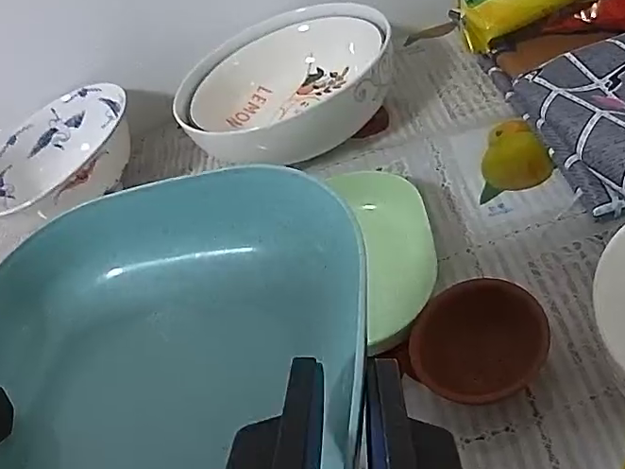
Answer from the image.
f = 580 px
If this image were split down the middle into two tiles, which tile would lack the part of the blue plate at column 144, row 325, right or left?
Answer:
right
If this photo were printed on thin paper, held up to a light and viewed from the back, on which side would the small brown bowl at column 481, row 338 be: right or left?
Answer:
left
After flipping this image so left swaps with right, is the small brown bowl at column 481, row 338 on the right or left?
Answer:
left
